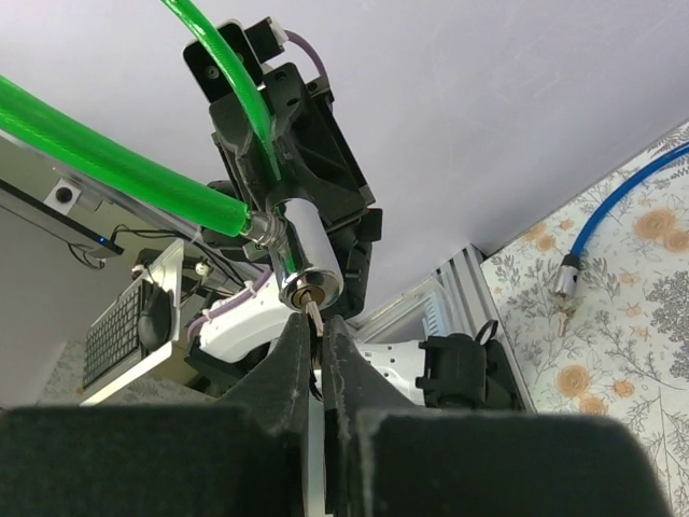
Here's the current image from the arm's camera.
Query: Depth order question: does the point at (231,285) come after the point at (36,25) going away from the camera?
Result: yep
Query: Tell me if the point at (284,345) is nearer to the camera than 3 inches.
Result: nope
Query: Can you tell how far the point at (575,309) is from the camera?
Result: approximately 24.0 inches
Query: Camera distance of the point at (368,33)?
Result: approximately 23.4 inches
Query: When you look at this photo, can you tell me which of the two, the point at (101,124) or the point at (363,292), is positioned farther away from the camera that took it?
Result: the point at (101,124)
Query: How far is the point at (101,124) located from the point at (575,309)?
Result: approximately 27.6 inches
